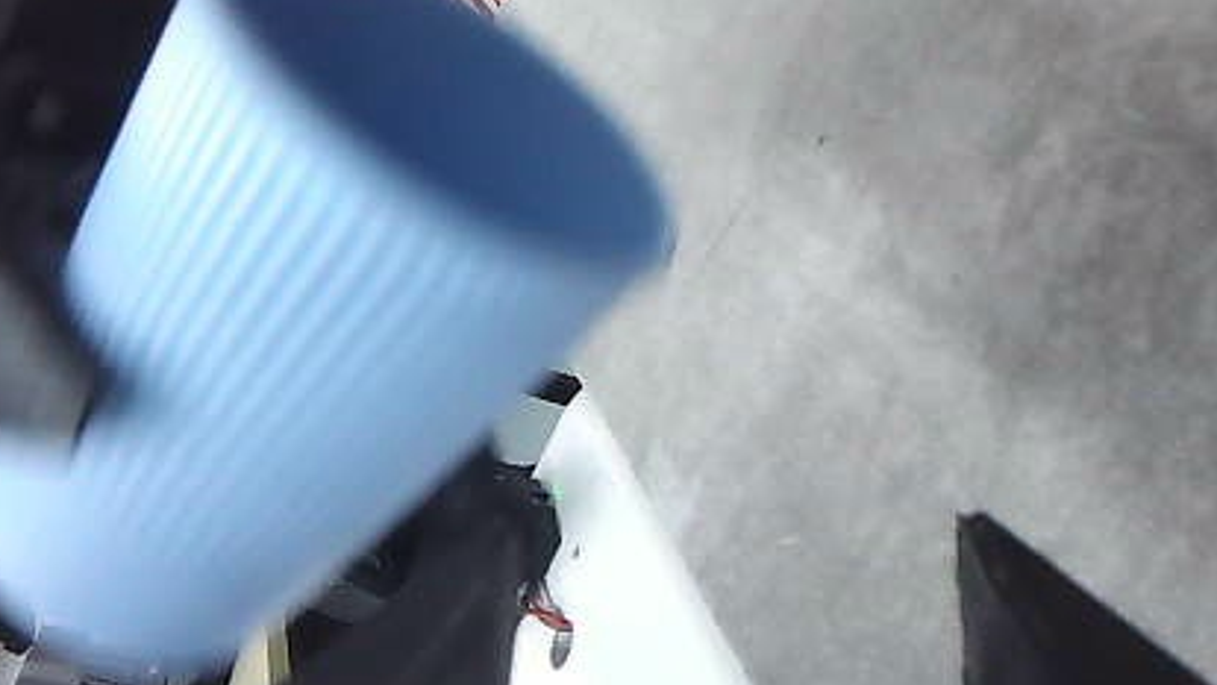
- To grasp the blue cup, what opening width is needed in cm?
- about 6.2 cm
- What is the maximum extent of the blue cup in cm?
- about 11.4 cm
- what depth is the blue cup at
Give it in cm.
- about 16.0 cm
